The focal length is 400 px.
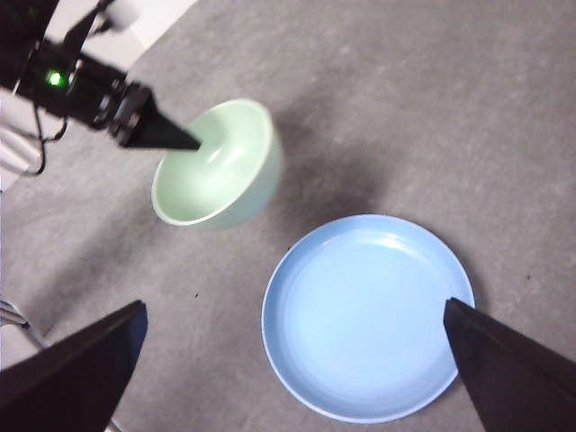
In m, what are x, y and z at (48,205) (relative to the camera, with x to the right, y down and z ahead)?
(-0.404, -0.015, 0.668)

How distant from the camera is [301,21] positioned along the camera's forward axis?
2.364 feet

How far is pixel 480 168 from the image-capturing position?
0.448m

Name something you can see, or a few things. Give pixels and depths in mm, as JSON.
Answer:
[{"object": "blue plate", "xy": [368, 315], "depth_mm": 399}, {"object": "bowl", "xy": [217, 164], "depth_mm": 429}]

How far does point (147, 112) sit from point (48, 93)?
80 mm

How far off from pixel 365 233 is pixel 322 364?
14.3cm

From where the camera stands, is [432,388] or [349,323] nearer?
[432,388]

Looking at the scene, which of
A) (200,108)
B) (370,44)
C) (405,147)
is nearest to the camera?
(405,147)

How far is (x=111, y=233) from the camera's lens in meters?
0.584

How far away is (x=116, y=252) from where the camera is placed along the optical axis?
1.839 ft

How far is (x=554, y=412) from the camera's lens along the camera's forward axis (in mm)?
77

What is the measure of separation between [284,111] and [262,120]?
0.239 meters

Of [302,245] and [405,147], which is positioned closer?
[302,245]

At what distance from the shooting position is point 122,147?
0.378 m

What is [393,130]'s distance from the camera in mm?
517

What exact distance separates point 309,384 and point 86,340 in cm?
31.4

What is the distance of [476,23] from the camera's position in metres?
0.572

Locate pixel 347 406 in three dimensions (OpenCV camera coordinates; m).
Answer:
(0.046, 0.167, 0.356)
